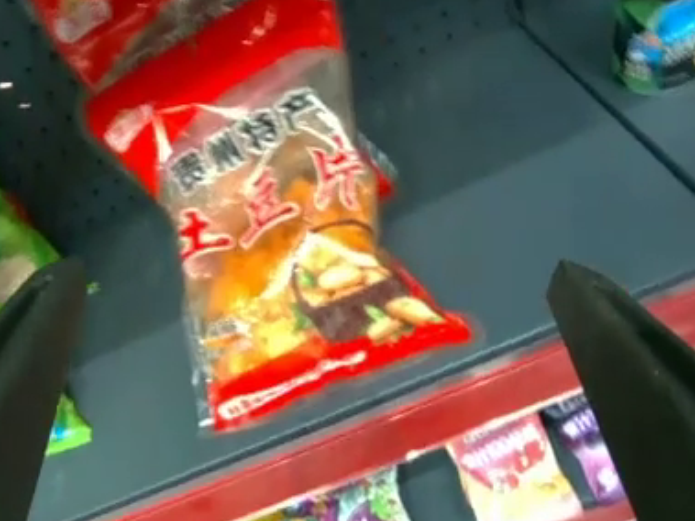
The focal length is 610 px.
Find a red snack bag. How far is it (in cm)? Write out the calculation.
Pixel: (222, 121)
Endpoints: (196, 37), (339, 379)
Size in the image = sqrt((339 - 196)**2 + (379 - 37)**2) = 371 px
Actual size ~ 24.7 cm
Depth = focal length * actual size / size in the image = 610 * 24.7 / 371 = 40.6 cm
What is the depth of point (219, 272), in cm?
40.8
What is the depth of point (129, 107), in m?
0.413
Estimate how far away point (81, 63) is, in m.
0.446
